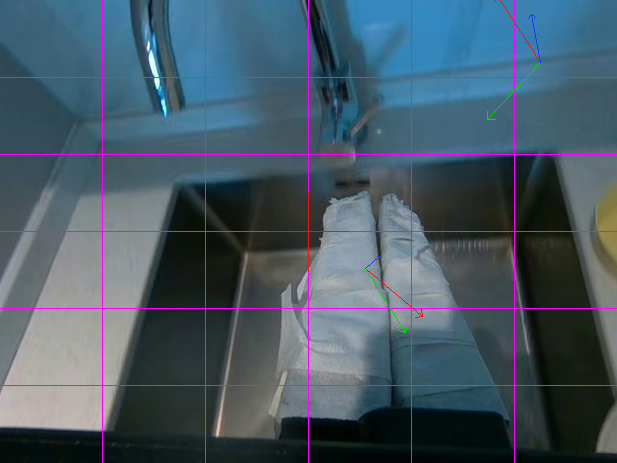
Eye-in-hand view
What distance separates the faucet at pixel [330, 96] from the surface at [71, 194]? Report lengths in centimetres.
43.4
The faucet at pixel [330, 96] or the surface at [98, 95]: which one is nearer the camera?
faucet at pixel [330, 96]
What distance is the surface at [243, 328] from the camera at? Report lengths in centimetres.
72.2
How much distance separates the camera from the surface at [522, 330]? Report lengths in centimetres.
59.6
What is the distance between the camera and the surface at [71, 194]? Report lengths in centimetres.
65.1
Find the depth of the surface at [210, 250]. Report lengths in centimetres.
69.3
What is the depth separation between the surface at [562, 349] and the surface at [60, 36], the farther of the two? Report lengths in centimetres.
7.9
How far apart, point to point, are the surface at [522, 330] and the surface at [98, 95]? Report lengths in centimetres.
72.7
